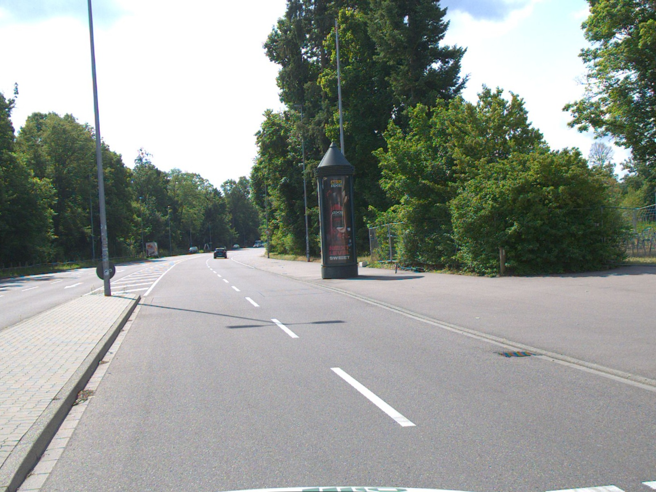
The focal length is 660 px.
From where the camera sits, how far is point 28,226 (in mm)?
61892

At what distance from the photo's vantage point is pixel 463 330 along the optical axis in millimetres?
12133

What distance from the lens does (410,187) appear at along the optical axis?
28005 millimetres

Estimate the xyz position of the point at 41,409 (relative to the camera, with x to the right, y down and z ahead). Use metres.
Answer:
(-2.67, 1.45, 6.13)

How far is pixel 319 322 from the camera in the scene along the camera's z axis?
13.7 metres

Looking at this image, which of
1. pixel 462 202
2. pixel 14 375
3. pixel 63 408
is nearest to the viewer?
pixel 63 408

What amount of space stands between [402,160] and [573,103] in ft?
95.1

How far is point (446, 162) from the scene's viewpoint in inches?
1087

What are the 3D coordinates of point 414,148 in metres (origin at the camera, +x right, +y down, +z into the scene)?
(4.07, -4.38, 31.18)

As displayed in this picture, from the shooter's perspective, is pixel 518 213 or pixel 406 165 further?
pixel 406 165

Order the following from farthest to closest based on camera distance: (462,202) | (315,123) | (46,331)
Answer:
(315,123) → (462,202) → (46,331)

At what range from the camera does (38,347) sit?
1016 centimetres

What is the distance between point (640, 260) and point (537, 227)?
18.9 feet

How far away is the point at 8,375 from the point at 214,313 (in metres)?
8.14

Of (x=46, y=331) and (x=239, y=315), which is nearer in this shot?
(x=46, y=331)

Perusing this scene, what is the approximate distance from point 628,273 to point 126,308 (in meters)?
14.4

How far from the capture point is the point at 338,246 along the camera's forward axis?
27.1m

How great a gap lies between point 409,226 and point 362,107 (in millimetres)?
15029

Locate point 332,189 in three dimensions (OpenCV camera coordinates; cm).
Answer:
(17, -222, 2713)

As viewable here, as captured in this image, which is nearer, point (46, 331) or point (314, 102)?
point (46, 331)

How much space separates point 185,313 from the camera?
16.5m

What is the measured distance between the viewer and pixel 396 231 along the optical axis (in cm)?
3327

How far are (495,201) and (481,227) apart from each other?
1.04 metres
